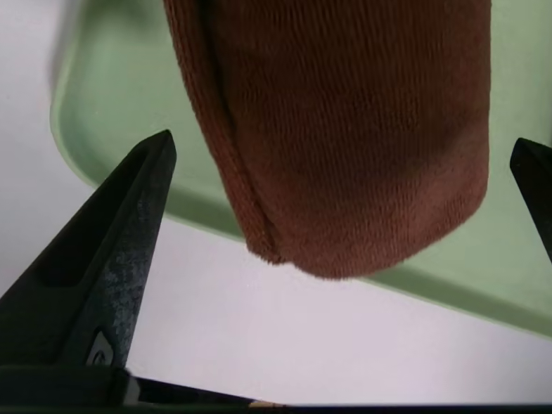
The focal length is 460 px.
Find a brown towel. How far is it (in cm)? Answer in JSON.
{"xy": [336, 84], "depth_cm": 9.7}
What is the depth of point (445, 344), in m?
0.27
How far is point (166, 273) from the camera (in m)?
0.22
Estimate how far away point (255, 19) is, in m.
0.09
